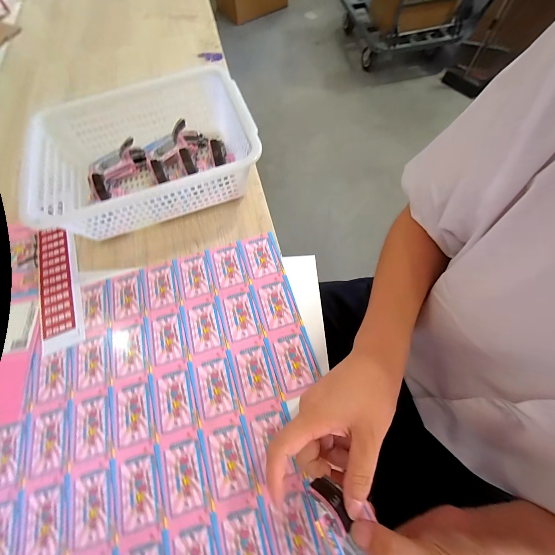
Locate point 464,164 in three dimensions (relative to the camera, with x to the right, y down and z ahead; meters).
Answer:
(0.174, -0.105, 0.244)

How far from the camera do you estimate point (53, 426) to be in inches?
13.44

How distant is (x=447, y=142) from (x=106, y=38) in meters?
1.001

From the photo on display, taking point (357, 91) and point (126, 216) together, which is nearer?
point (126, 216)

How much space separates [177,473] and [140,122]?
1.922ft

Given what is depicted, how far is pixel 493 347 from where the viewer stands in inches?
9.89

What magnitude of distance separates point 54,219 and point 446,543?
0.552 meters

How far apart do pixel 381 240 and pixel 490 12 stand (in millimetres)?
1867

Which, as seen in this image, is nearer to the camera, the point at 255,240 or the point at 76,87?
the point at 255,240

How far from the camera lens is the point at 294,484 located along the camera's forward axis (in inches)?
11.84

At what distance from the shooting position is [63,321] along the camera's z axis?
0.400m

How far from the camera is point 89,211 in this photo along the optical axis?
0.363 metres

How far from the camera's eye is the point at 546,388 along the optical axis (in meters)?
0.215

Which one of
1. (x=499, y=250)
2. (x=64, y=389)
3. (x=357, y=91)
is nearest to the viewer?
(x=499, y=250)

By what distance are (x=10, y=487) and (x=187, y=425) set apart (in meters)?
0.219

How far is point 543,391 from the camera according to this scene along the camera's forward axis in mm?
218

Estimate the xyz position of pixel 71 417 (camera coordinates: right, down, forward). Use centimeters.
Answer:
(-27.0, 18.4, 34.4)

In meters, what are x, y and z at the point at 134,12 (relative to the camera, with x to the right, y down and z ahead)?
(-0.435, -0.805, 0.794)

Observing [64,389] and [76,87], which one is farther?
[76,87]

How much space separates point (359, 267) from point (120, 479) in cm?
118.7

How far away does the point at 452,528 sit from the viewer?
0.737 ft

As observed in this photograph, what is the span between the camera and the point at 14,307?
0.414m

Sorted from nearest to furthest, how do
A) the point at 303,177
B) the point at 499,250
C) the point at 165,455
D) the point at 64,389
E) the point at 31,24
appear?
1. the point at 499,250
2. the point at 165,455
3. the point at 64,389
4. the point at 31,24
5. the point at 303,177
